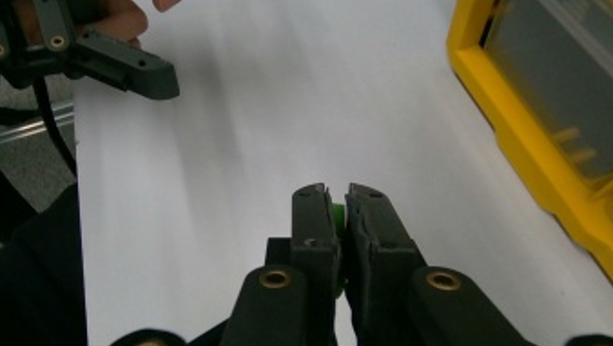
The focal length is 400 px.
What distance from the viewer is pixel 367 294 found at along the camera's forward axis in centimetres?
7.5

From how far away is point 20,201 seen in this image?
0.432 m

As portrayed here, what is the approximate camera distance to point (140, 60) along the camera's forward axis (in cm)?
16.3

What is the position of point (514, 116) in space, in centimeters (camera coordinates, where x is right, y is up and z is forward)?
(12.2, 3.3, 23.4)

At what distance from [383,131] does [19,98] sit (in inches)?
54.36

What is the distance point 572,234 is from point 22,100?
1480mm

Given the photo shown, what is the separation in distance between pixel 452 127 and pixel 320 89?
3.77 inches

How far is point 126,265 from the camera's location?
0.240 meters

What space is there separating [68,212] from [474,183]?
33.6cm

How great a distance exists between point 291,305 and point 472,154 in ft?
0.730

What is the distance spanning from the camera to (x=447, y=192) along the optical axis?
0.795 feet

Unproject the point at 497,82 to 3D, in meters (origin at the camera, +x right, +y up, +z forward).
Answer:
(0.118, 0.056, 0.247)

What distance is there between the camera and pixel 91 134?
0.292 metres

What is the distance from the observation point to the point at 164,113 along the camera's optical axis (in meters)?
0.296

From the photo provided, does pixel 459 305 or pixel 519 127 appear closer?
pixel 459 305

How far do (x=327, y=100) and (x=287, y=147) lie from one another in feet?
0.155

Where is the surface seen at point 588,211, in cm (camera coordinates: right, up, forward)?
(14.4, -2.0, 20.3)

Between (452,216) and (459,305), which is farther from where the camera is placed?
(452,216)

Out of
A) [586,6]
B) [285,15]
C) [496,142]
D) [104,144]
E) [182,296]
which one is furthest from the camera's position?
[285,15]

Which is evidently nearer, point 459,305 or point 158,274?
point 459,305

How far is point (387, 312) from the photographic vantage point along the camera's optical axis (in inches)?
2.95

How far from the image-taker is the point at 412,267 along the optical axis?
7.3 cm

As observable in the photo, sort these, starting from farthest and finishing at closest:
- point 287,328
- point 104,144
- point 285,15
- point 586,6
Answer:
point 285,15 → point 104,144 → point 586,6 → point 287,328
